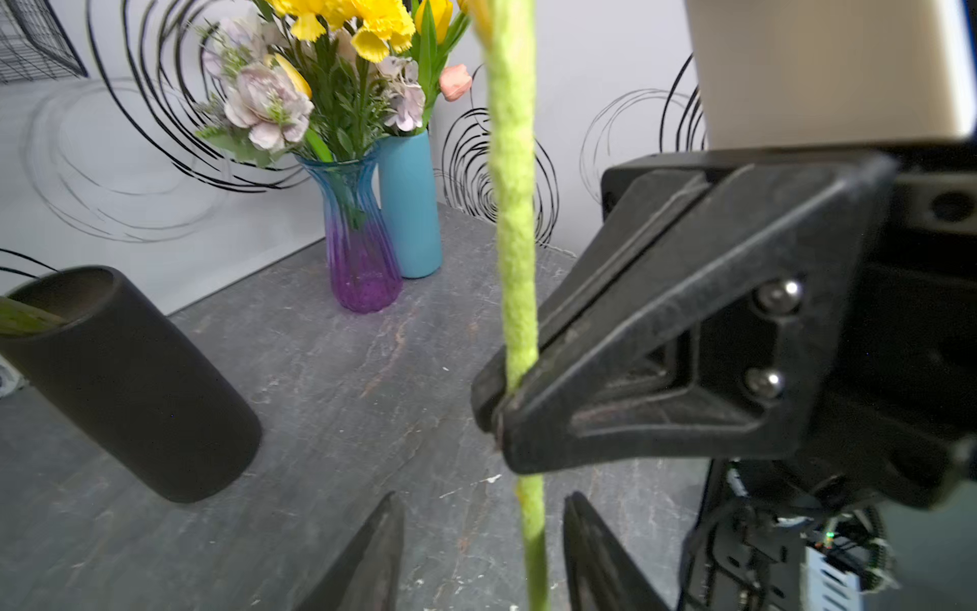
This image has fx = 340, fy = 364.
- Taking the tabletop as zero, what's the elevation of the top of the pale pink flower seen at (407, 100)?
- 28.4 centimeters.
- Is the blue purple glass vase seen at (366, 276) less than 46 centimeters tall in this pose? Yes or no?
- Yes.
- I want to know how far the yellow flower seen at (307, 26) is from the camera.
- 30.0 centimeters.
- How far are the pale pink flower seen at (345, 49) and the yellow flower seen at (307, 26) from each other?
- 5.1 centimeters.
